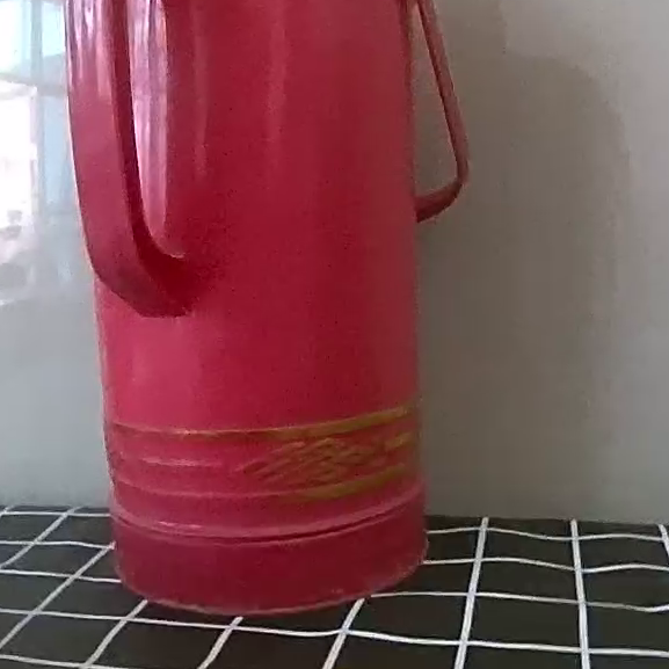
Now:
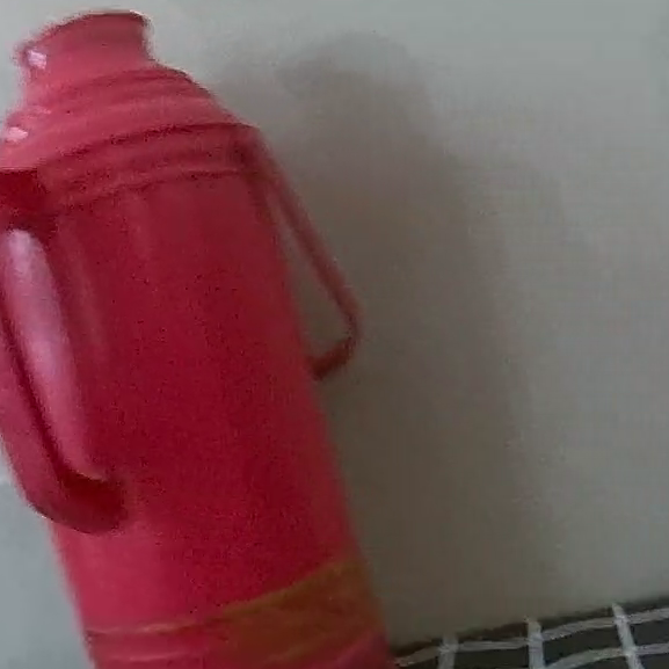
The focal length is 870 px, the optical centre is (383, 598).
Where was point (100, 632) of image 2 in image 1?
[127, 426]
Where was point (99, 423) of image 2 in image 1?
[185, 200]
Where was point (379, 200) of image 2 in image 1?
[509, 61]
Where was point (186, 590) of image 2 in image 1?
[236, 399]
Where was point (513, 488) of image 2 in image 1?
[579, 381]
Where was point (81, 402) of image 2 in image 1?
[172, 174]
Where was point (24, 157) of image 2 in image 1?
out of view
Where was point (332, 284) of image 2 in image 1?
[449, 126]
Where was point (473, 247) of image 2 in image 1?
[594, 131]
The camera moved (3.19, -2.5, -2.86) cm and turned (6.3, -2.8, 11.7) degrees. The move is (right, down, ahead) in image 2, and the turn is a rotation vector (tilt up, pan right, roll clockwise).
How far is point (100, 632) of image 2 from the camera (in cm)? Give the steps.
Match in image 1: (127, 426)
Lens distortion: too large to triangulate
Depth by eye ≈ 37.7 cm
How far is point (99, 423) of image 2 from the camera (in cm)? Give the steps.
Match in image 1: (185, 200)
Lens distortion: too large to triangulate
Depth by eye ≈ 32.4 cm
